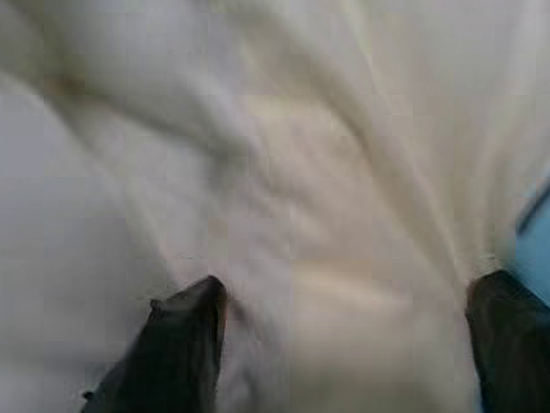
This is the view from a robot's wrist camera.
Operator: What's the distance to the point at column 432, row 135 from the camera position?
Robot: 10.3 centimetres
Operator: From the camera, how far is the point at column 536, row 82?
Robot: 10.2 centimetres
Operator: What's the camera depth reading for the point at column 509, row 213?
Robot: 10.3 centimetres
